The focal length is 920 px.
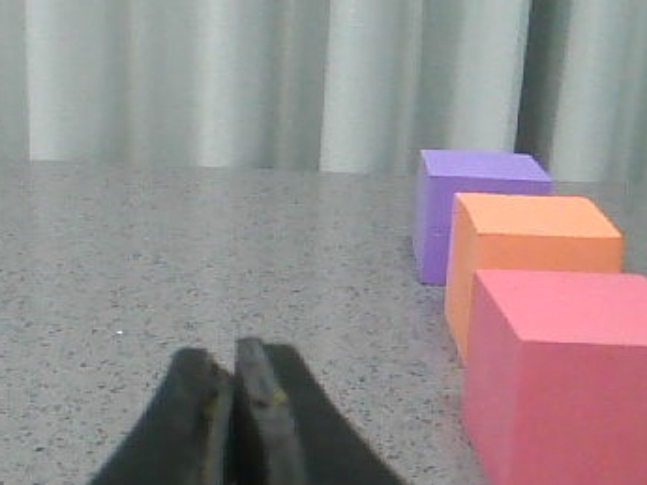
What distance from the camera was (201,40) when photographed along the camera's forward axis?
2.274ft

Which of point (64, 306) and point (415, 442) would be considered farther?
point (64, 306)

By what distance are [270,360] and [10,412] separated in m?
0.255

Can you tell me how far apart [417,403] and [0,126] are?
49.8cm

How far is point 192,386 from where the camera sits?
0.108m

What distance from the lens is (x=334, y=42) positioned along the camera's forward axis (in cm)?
69.2

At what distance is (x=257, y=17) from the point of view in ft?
2.297

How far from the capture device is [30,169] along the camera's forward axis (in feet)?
2.241

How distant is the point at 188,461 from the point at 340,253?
44.6 cm

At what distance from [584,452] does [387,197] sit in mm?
373

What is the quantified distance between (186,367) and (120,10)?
64.1cm

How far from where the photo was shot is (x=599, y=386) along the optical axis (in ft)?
0.957

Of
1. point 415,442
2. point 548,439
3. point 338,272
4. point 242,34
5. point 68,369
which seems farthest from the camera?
point 242,34

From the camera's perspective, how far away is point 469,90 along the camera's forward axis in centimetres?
71.6

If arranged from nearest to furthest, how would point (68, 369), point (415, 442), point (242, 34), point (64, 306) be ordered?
1. point (415, 442)
2. point (68, 369)
3. point (64, 306)
4. point (242, 34)

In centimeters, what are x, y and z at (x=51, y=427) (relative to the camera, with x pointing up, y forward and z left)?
(-6.8, 33.3, 9.9)

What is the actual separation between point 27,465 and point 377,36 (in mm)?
473

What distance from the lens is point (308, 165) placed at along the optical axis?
750 millimetres

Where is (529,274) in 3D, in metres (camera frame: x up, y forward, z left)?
(-0.011, 0.340, -0.073)

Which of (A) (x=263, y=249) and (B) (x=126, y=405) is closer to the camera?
(B) (x=126, y=405)

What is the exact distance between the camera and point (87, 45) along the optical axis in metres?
0.699

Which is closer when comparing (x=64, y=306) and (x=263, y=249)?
(x=64, y=306)

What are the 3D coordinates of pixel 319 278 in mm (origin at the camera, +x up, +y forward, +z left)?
(-19, 496, 2)
